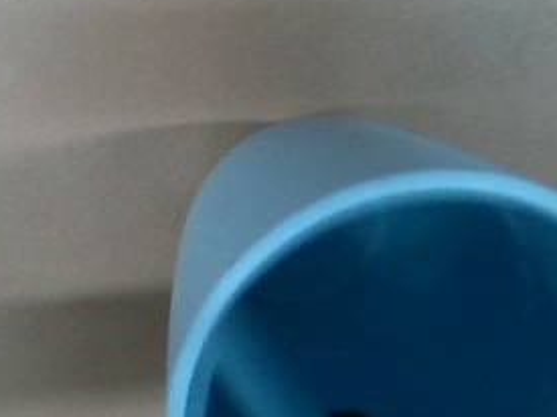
[request] what depth is the point at column 104, row 177 at
Report lengths in cm.
[reply] Depth: 21.0cm.
[request] the camera and the point at column 177, row 249 less than 10cm apart?
[reply] nope
[request] Could you tell me how far apart the point at column 110, row 13 and the point at column 177, row 249 really are (cm)?
[reply] That's roughly 6.7cm.
[request] Compared with the point at column 331, row 197, is the point at column 284, row 258 farther from the camera?
[reply] yep
